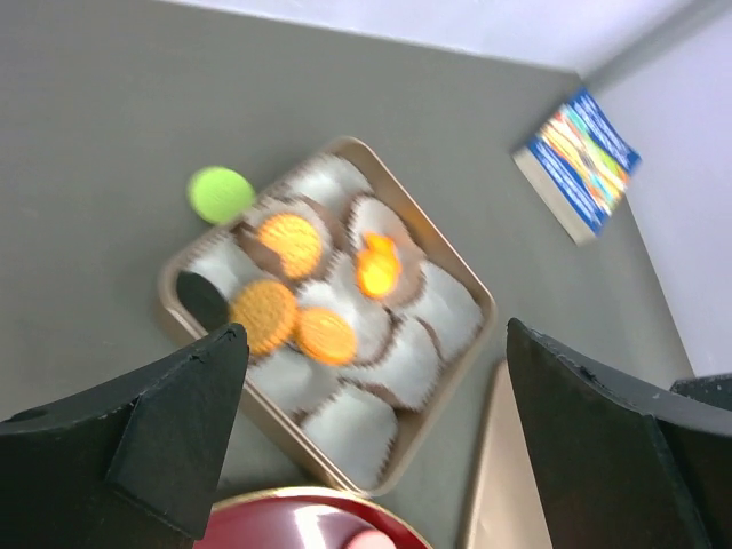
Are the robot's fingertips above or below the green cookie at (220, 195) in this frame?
below
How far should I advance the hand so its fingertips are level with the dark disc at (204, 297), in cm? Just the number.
8.5
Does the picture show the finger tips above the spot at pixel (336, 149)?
no
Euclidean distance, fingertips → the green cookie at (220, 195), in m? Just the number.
0.219
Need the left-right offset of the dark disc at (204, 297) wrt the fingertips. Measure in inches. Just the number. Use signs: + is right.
-4.2
